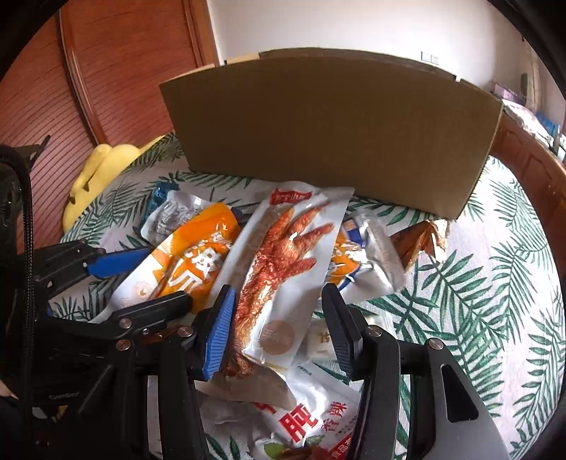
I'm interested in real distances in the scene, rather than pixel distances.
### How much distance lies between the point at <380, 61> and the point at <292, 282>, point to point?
14.6 cm

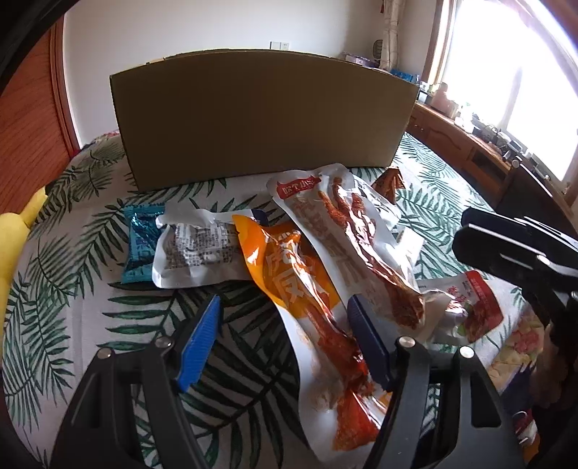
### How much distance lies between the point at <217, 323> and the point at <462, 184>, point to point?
41.0 cm

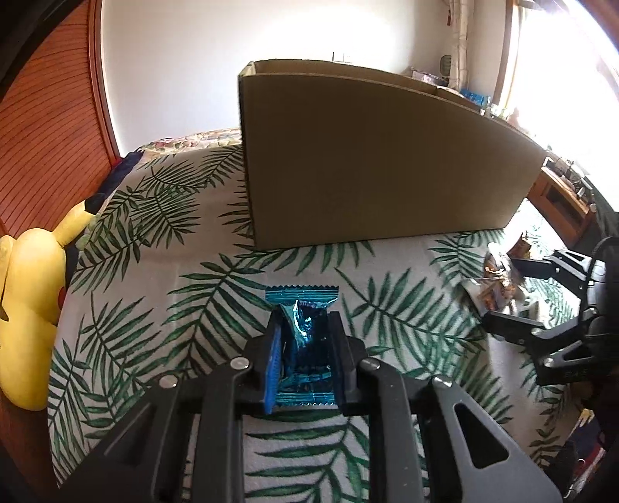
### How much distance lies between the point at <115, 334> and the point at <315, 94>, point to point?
18.7 cm

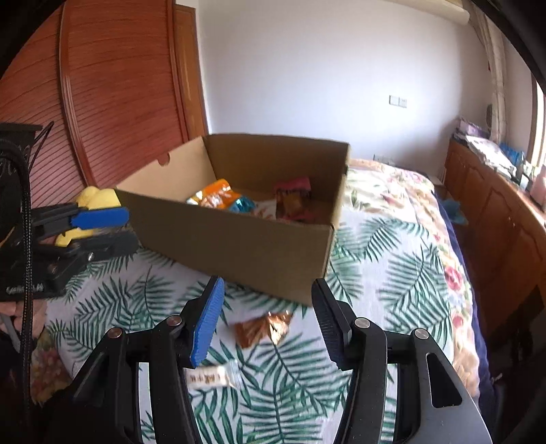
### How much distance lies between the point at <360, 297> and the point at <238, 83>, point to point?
216.0 cm

